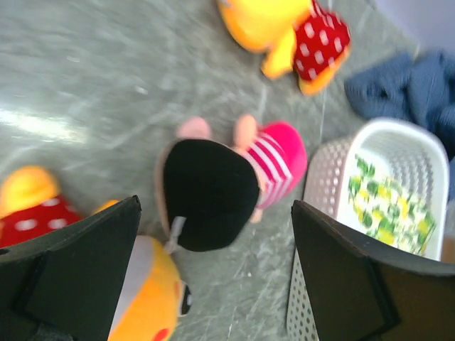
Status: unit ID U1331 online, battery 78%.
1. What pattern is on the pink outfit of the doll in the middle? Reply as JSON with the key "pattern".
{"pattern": "stripes"}
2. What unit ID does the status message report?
The unit ID is U1331.
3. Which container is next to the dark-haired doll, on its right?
The white basket
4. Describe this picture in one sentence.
Several soft dolls lie on a grey surface near a white basket and some blue fabric, with the dark jaws of a gripper in the foreground.
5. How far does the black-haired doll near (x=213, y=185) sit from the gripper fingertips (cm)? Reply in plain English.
Something like 7.4 cm.
